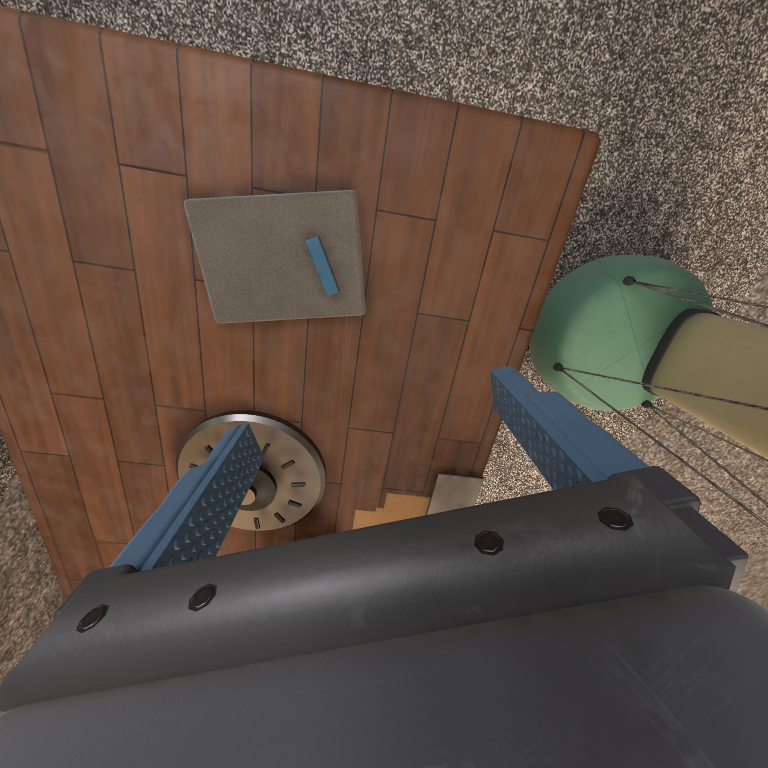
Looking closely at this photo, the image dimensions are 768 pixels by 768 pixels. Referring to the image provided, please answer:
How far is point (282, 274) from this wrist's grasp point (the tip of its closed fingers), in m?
0.367

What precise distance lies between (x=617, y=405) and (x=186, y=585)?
4.541 feet

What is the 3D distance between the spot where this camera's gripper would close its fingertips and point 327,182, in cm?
38.5

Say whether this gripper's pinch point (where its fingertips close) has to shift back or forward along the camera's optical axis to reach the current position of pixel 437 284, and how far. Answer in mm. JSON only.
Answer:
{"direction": "forward", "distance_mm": 323}

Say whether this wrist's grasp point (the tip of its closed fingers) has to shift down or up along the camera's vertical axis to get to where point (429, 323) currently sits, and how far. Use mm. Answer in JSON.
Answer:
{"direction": "up", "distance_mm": 106}

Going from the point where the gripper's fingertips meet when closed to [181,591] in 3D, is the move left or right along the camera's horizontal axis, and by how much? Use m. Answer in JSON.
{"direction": "left", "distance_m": 0.031}

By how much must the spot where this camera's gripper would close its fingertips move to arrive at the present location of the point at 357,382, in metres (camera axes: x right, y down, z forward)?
(-0.038, -0.017, 0.385)

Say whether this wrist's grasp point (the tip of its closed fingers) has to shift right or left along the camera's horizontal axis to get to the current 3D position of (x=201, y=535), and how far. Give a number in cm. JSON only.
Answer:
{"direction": "left", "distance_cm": 5.2}

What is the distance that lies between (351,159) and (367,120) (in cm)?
4.4

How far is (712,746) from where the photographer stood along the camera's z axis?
0.099 feet

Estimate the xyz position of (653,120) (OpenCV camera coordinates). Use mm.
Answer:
(810, -792, 990)

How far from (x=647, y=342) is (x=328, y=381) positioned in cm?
107.7

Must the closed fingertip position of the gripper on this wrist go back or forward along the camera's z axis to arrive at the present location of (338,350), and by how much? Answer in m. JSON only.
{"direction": "forward", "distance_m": 0.361}

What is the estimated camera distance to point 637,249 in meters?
1.143

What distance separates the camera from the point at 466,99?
957 mm

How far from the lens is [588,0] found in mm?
876

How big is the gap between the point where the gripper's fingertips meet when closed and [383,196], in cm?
37.6

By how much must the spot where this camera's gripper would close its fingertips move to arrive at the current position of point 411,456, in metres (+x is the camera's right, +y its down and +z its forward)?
(0.056, 0.118, 0.450)

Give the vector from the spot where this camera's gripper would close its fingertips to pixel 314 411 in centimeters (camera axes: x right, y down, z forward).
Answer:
(-11.2, 3.2, 40.5)

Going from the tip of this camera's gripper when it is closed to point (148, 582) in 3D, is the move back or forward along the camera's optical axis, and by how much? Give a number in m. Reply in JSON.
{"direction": "back", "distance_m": 0.089}
